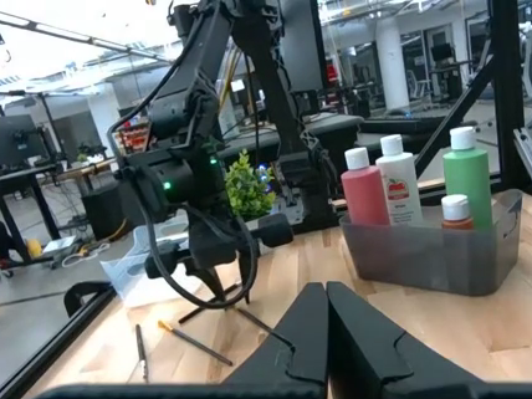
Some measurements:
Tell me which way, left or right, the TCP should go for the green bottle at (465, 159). right
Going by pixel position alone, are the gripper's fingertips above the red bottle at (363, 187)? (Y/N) N
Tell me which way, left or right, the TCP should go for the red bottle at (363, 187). right
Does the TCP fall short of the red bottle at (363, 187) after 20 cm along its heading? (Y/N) Y
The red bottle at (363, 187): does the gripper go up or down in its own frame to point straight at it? down
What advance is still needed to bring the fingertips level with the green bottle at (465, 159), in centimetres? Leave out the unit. 36.2
